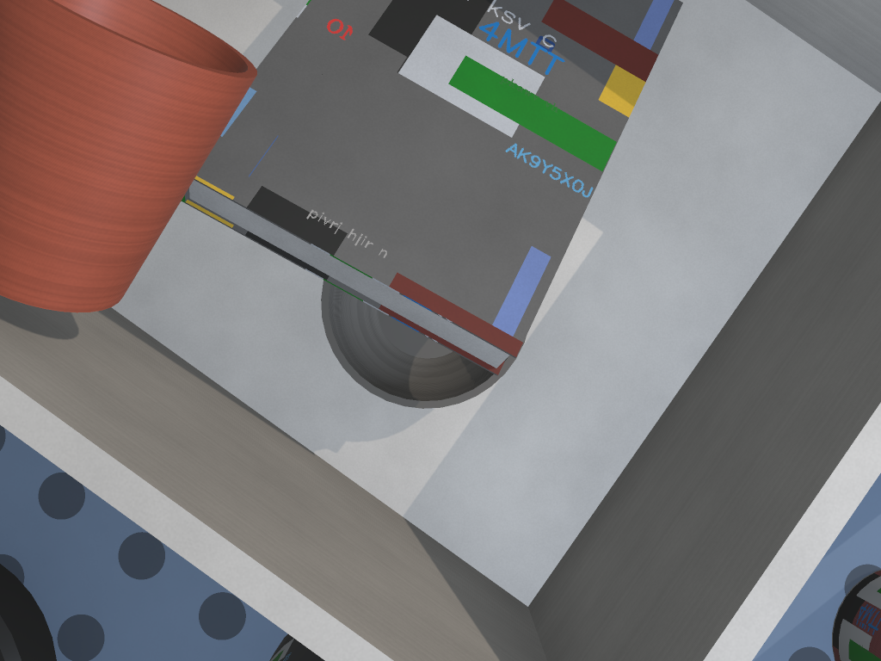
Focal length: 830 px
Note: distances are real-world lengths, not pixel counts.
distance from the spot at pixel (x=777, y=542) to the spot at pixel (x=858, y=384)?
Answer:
4.9cm
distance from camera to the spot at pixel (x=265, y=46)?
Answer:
37.6cm
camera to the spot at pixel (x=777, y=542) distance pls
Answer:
20.4cm
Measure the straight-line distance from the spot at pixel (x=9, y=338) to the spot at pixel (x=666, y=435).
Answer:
24.6cm
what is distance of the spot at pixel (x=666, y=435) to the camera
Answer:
34.3cm
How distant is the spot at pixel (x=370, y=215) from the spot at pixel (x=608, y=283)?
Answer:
13.6cm
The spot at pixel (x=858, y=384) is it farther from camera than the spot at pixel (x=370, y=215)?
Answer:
no
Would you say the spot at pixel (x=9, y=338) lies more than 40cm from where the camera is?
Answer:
no
